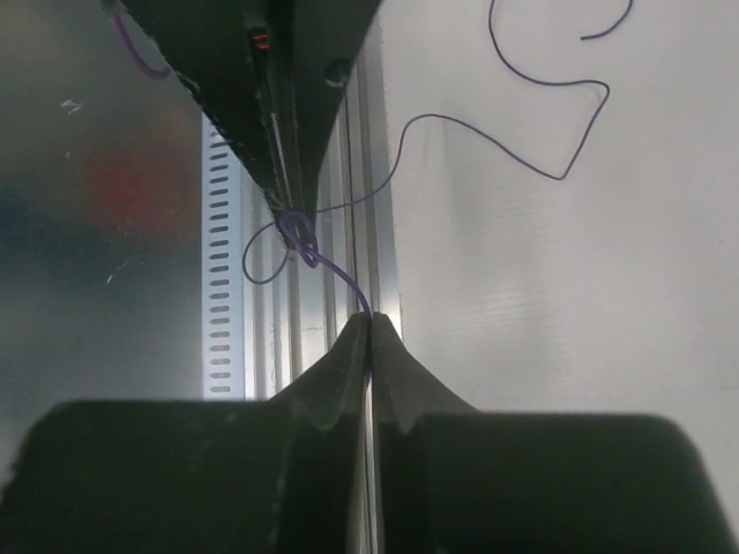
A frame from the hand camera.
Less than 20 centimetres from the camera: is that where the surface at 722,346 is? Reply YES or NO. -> NO.
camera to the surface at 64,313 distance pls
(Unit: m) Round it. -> About 0.41 metres.
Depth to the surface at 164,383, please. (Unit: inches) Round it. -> It's about 15 inches away.
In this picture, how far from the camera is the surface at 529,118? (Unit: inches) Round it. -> Its depth is about 13 inches.
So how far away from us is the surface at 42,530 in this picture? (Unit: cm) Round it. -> Estimated at 3 centimetres.
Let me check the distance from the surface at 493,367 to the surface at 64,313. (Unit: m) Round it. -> Roughly 0.38 metres.
